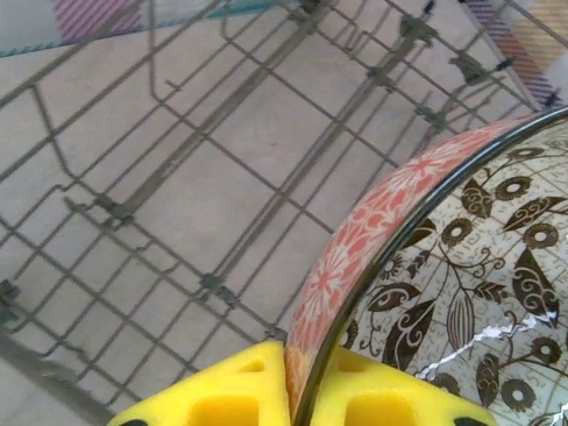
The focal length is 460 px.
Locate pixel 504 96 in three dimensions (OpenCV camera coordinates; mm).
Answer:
(303, -161, 613)

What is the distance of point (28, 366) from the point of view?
158 millimetres

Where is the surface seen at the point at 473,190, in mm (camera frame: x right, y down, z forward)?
(47, -6, 113)

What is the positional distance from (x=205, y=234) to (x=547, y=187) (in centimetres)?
35.8

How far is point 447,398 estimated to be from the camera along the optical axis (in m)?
0.07

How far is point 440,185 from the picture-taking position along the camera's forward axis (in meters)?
0.06

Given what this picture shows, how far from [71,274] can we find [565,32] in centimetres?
69.4

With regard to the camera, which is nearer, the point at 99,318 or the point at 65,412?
the point at 65,412

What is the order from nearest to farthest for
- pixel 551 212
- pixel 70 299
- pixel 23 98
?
pixel 551 212, pixel 70 299, pixel 23 98

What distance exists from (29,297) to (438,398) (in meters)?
0.40

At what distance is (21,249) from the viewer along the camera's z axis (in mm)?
397

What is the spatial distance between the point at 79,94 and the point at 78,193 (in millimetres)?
111

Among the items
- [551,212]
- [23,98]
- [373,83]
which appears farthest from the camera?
[373,83]

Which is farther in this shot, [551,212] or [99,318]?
[99,318]

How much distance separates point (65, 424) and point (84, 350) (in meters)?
0.05

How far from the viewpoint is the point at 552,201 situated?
0.380 ft

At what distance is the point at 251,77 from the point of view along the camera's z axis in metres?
0.51

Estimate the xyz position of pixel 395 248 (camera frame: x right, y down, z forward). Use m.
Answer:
(0.015, 0.005, 0.062)

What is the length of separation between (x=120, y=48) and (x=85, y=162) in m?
0.14

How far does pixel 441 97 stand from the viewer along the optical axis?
57.2 centimetres

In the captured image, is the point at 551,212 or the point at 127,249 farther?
the point at 127,249

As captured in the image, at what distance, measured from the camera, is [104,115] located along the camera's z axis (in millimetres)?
460

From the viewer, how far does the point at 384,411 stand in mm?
71
